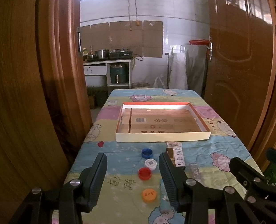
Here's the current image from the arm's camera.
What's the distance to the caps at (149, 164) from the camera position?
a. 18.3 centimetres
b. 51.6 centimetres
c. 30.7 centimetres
c
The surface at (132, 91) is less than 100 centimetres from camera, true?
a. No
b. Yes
b
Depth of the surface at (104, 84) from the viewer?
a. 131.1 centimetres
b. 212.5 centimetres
b
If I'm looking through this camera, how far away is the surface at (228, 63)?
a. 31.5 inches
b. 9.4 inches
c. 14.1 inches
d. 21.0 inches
a
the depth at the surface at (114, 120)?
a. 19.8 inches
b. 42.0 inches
a
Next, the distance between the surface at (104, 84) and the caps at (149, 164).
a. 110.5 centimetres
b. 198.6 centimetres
b
